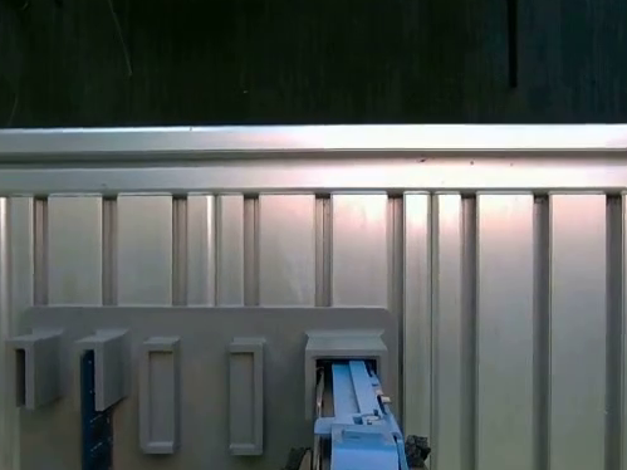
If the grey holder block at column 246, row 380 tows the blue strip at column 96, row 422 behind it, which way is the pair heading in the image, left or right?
Right
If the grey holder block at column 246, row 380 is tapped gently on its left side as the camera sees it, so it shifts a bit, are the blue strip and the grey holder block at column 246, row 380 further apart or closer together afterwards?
Further apart
